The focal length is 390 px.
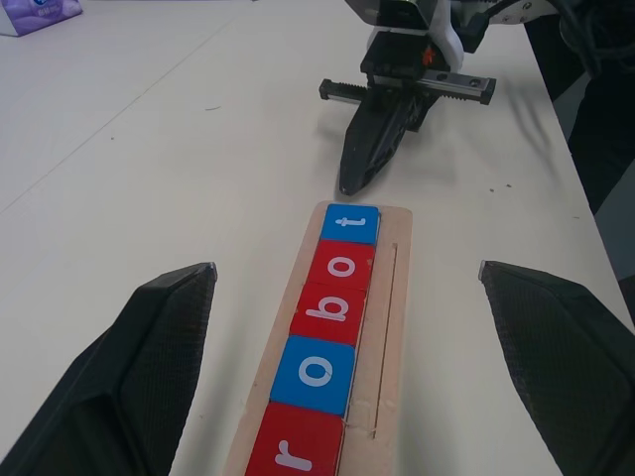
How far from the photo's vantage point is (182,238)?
23.4cm

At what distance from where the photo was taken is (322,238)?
185 mm

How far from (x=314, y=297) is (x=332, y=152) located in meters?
0.155

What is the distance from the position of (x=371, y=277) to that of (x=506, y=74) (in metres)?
0.312

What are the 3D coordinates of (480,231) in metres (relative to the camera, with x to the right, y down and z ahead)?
(0.094, -0.005, 0.225)

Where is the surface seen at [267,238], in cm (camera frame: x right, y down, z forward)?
(-3.0, -0.1, 22.6)

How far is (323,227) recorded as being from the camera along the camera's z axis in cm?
19.1

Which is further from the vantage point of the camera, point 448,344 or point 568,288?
point 448,344

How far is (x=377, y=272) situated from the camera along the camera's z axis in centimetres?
17.0

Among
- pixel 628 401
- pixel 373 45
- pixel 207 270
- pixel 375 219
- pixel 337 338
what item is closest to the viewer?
pixel 628 401

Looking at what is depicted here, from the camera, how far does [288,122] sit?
0.324 metres

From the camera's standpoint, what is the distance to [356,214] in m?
0.196

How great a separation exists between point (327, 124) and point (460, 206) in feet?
0.438

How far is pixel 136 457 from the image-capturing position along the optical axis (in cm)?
6.3

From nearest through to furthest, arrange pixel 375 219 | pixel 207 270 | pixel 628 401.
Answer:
pixel 628 401
pixel 207 270
pixel 375 219

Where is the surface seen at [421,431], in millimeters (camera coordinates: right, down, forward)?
(40, 75, 150)

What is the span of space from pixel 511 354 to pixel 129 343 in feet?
0.271

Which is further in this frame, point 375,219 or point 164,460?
point 375,219

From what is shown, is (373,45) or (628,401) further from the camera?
(373,45)

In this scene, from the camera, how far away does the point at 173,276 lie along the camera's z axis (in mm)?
92

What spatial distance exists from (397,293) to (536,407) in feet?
0.283

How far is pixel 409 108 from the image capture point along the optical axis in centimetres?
25.5

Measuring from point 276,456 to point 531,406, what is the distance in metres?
0.074
